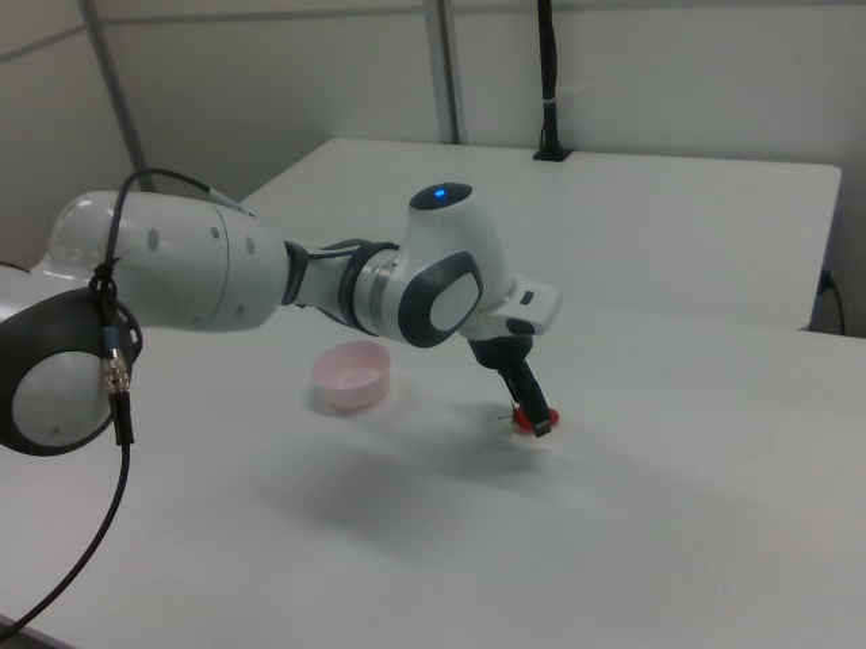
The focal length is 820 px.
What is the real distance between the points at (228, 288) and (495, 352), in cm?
39.2
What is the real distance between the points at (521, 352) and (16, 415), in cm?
57.9
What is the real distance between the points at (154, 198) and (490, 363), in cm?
46.3
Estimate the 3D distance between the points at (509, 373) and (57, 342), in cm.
56.3
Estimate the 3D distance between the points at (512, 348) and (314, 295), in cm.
24.2
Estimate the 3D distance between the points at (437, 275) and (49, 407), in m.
0.41
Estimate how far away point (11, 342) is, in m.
0.53
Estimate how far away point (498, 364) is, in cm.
97.3
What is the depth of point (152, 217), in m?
0.62
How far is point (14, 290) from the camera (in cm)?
57.4
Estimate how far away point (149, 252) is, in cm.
61.4
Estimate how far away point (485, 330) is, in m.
0.93
